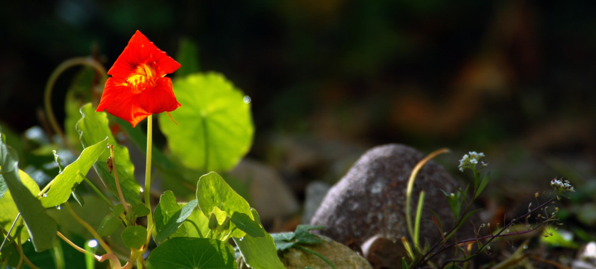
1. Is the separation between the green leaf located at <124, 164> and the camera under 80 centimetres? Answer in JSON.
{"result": true}
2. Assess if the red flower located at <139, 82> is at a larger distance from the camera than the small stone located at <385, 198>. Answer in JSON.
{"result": false}
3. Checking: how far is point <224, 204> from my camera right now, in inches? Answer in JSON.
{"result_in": 14.1}
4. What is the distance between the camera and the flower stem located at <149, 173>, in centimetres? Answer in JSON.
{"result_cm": 36.7}
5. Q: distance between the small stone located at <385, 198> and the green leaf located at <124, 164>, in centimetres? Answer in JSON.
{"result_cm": 18.6}
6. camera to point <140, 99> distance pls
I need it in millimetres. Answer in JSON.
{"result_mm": 347}
